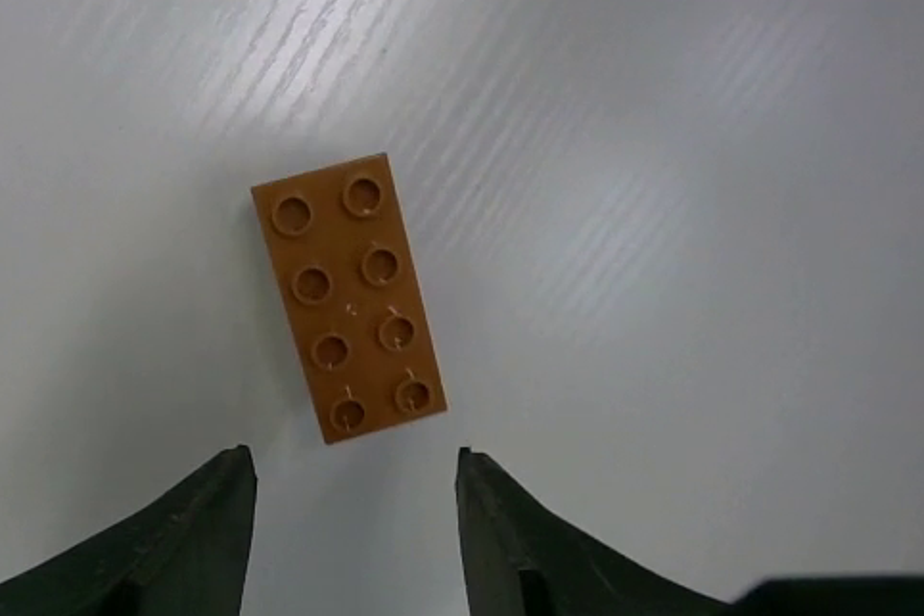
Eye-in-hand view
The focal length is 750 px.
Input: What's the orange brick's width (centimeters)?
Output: 3 centimeters.
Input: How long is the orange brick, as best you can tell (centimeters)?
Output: 6 centimeters.
